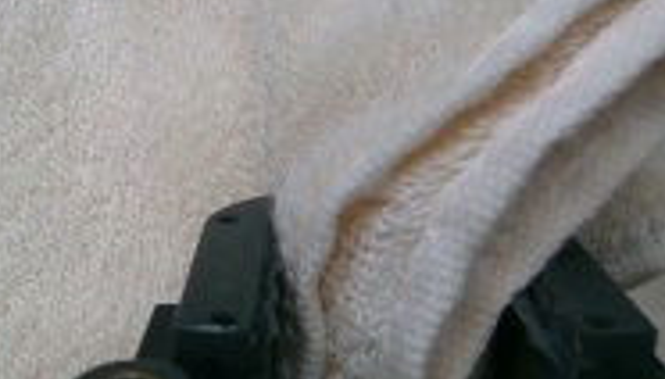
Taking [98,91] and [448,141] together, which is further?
[98,91]

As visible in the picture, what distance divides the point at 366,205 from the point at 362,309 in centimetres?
1.0

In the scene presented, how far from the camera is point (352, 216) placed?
2.99 inches

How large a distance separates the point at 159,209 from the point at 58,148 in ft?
0.061

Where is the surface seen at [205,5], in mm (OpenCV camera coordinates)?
(-16, -23, 99)

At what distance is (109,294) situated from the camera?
0.096m

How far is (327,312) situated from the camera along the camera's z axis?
0.076m

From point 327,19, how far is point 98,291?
1.72 inches

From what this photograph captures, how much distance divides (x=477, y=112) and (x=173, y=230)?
41 millimetres

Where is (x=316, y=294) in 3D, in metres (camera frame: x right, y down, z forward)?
(-0.002, 0.010, 0.077)

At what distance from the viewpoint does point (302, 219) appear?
0.078 metres

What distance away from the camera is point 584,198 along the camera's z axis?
74mm

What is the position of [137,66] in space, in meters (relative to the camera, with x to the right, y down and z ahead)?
(-0.026, -0.016, 0.102)

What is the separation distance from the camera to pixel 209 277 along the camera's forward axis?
78mm

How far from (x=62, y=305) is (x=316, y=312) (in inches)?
1.51

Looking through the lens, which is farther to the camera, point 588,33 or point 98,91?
point 98,91

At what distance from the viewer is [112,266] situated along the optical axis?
97 mm

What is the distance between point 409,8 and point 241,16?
0.024 m

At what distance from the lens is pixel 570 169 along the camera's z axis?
7.4cm

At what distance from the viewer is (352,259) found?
7.5 centimetres
